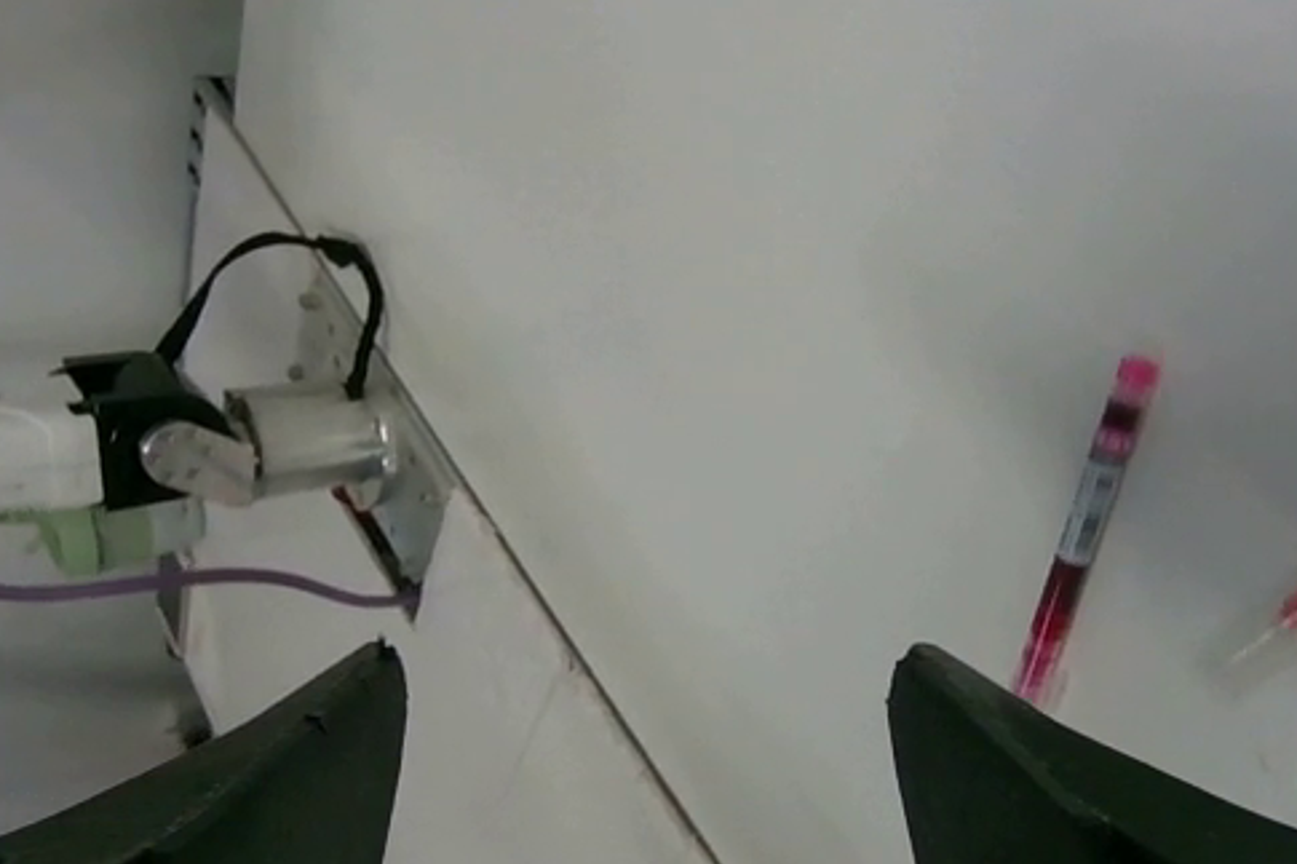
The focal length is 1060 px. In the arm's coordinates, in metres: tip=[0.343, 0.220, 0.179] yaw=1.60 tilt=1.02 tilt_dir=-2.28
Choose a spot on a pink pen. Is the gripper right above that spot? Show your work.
Pink pen: pixel (1137, 373)
Where the gripper would land: (1230, 477)
Error right in the picture ≈ -0.025 m
Error up in the picture ≈ 0.025 m
Picture right, in the arm's axes = (cos(yaw), sin(yaw)) = (cos(1.60), sin(1.60)) = (-0.029, 1.000)
Picture up, in the arm's axes = (-sin(yaw), cos(yaw)) = (-1.000, -0.029)
Move = error right × picture right + error up × picture up = -0.025 × (-0.029, 1.000) + 0.025 × (-1.000, -0.029) = (-0.024, -0.026) m
Target = tip + move = (0.343, 0.220) + (-0.024, -0.026) = (0.319, 0.194) m
Distance to move = √((-0.024)² + (-0.026)²) = 0.035 m
Lined up (within 0.02 m)? 0.035 ≥ 0.02, so no
